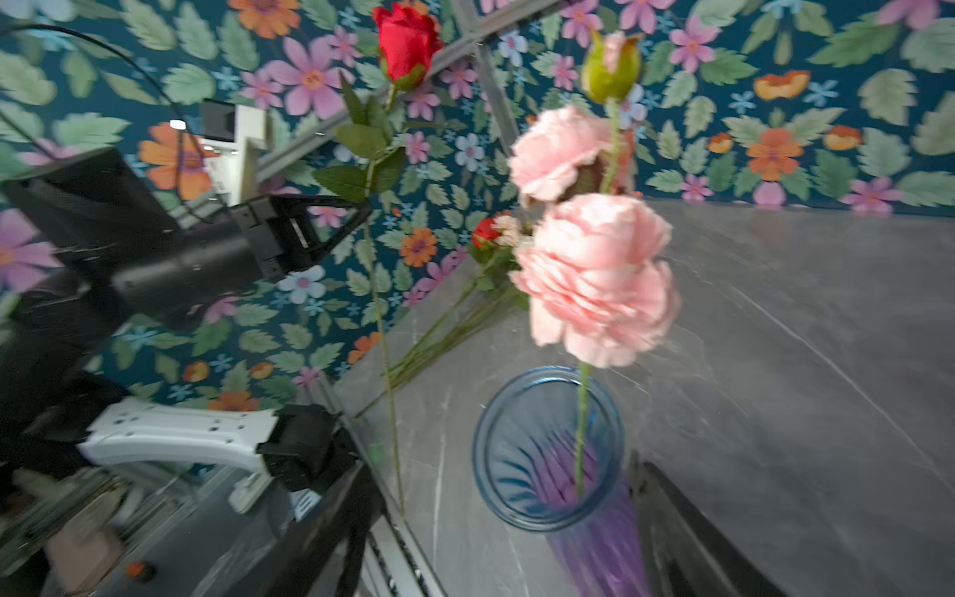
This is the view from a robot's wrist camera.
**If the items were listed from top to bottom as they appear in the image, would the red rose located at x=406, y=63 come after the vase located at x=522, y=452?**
No.

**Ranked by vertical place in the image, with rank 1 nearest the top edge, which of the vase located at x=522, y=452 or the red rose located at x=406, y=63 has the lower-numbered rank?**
The red rose.

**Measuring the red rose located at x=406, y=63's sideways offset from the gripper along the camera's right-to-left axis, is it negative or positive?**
Positive.

